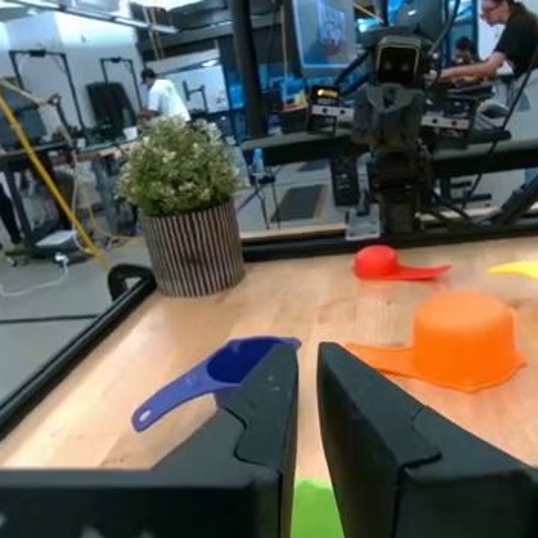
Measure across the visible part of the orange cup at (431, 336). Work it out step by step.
Physical span: about 7.1 cm
Opposite edges: (423, 303), (444, 387)
Span in pixels = sqrt((444 - 423)^2 + (387 - 303)^2) = 87 px
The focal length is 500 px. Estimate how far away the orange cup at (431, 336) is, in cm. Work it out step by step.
Distance from the camera = focal length * physical span / span in pixels = 500 * 7.1 / 87 = 40.8 cm
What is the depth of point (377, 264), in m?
0.638
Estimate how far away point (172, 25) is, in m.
4.890
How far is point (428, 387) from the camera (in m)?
0.409
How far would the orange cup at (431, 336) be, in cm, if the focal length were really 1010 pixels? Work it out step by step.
Distance from the camera = focal length * physical span / span in pixels = 1010 * 7.1 / 87 = 82.4 cm
